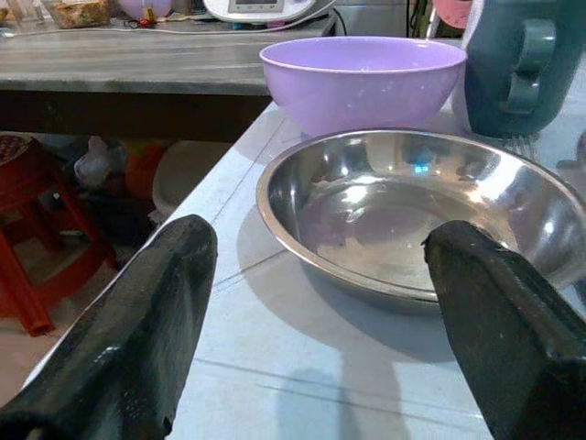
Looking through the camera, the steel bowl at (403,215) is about 208 mm away.
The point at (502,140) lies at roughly 274 mm from the camera.
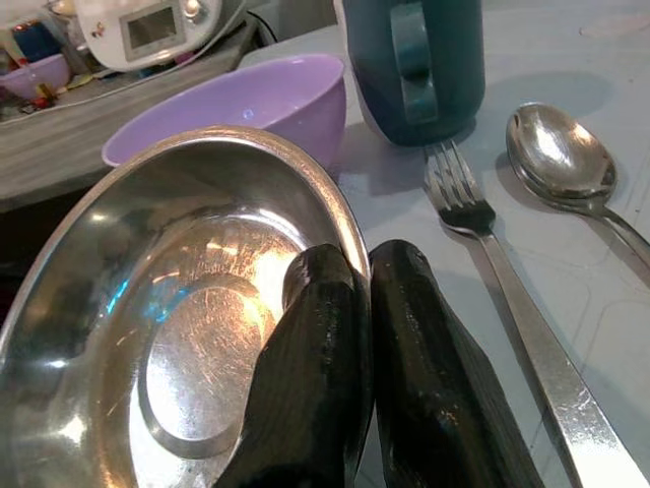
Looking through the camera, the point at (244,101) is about 280 mm away.
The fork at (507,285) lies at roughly 145 mm from the camera.
